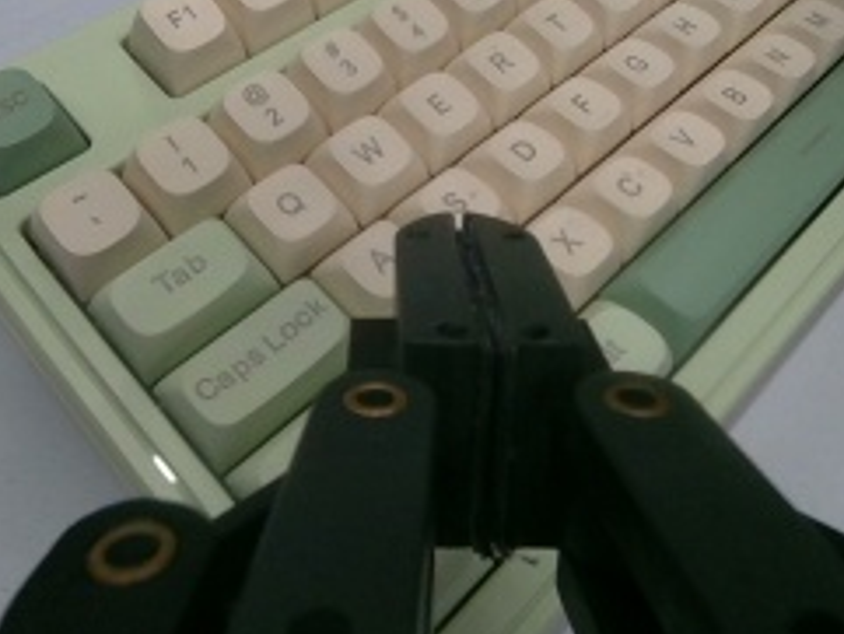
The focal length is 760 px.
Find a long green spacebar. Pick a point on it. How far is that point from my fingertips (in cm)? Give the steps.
Where the fingertips would meet: pixel (447, 279), depth ≈ 11.2 cm
Long green spacebar: pixel (684, 278), depth ≈ 13.7 cm
Ahead = object depth - fingertip depth = 13.7 - 11.2 = 2.5 cm
Right of the fingertips ≈ 4.5 cm
Down from the fingertips ≈ 0.1 cm
Straight-line distance = √(ahead² + right² + down²) = √(2.5² + 4.5² + 0.1²) = 5.1 cm
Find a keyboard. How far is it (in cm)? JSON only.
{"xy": [586, 43], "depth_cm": 16.8}
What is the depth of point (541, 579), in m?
0.109
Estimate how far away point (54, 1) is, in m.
0.205
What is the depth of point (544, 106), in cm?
15.6
